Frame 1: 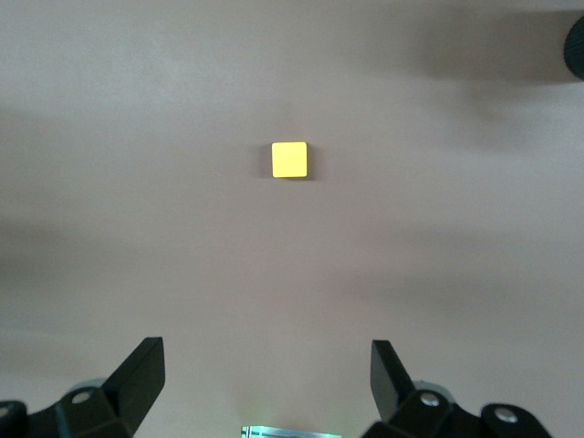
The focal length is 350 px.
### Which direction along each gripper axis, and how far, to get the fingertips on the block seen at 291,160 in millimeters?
right by 9 millimeters / up by 106 millimeters / forward by 367 millimeters

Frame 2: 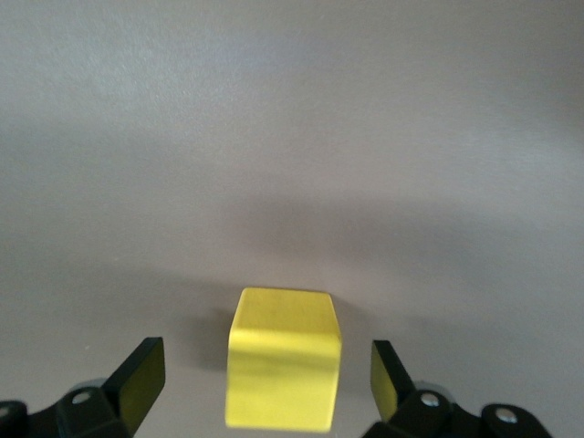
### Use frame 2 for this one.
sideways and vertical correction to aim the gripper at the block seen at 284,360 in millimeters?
right by 6 millimeters / down by 1 millimeter

